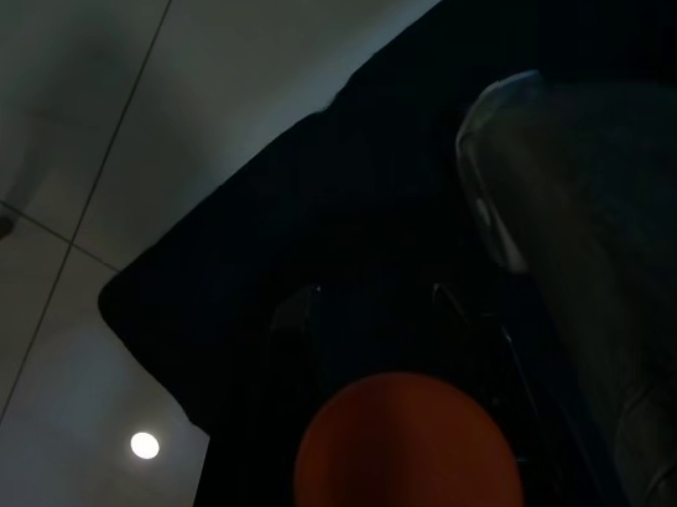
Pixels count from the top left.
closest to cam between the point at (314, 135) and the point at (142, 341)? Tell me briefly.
Pretty sure it's the point at (314, 135).
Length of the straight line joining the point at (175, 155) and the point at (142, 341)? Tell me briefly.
That's roughly 0.245 metres.
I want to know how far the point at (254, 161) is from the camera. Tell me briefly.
Roughly 0.554 metres from the viewpoint.
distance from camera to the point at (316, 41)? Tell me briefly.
Maybe 0.512 metres.
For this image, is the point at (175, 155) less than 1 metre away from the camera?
yep
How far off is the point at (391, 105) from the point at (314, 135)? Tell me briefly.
I'd say 0.088 metres.
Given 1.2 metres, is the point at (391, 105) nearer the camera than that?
yep
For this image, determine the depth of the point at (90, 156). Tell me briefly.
It's about 0.581 metres away.
